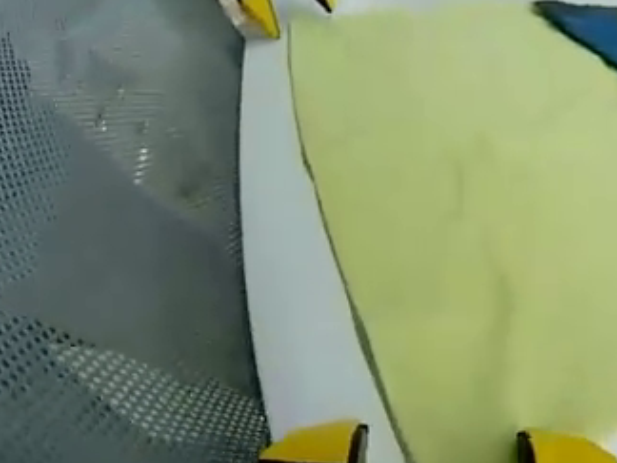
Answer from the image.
Operator: Is the point at (591, 18) less than 170 millimetres out from the lens? Reply YES or NO.
Robot: NO
Operator: Judging by depth only, is the point at (568, 420) nearer to the viewer than the point at (187, 23)? Reply YES or NO.
Robot: YES
Operator: what depth is the point at (404, 332) at
Robot: Depth: 140 millimetres.
Operator: what depth is the point at (539, 241) at
Robot: I'd estimate 152 millimetres.
Operator: I'm wondering how far the point at (244, 361) is from the point at (387, 429).
Robot: 68 millimetres
Operator: Q: distance between the point at (539, 241) and the point at (591, 18)?
Robot: It's about 305 millimetres.
Operator: Would you say the point at (387, 429) is behind the point at (244, 361), depth-wise, from the camera's view? Reply YES or NO.
Robot: NO
